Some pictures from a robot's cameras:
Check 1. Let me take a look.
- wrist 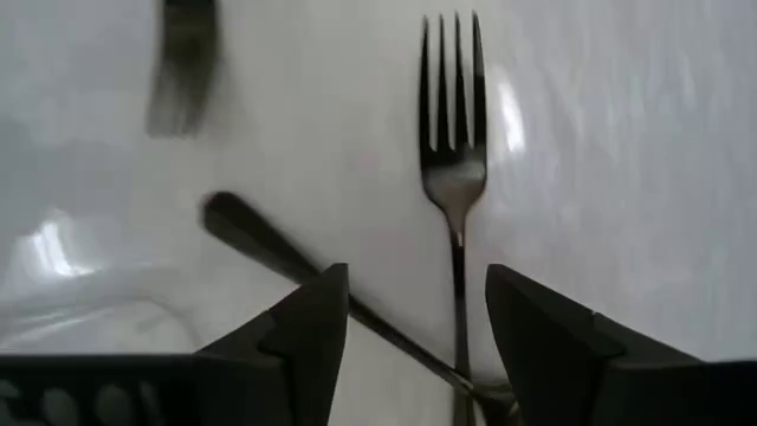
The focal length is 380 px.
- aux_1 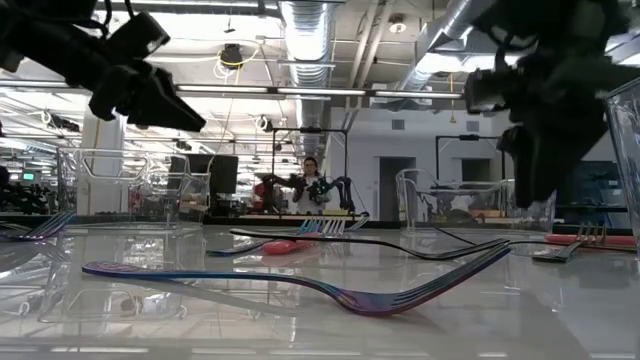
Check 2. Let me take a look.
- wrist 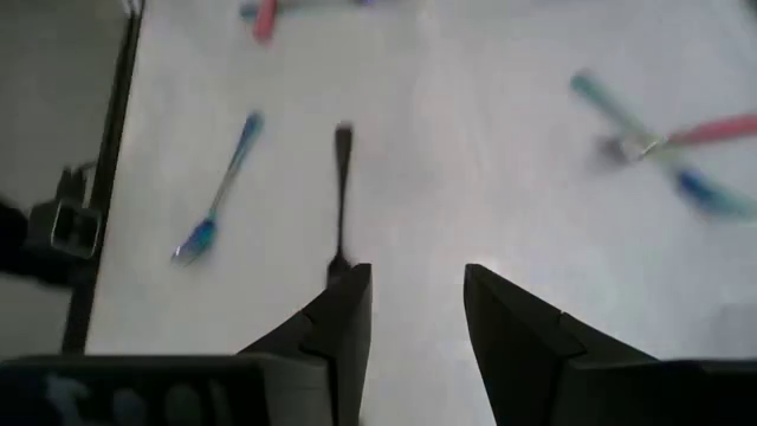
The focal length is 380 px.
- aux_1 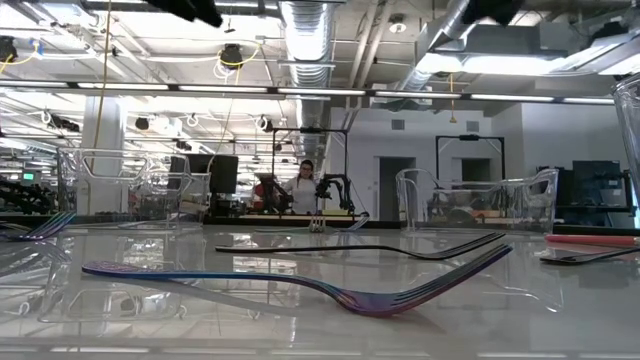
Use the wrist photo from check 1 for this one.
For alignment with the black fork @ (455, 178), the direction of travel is right.
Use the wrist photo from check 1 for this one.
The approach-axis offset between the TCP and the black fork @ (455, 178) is 50 millimeters.
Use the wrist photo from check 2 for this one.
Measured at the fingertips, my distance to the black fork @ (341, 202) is 278 millimeters.
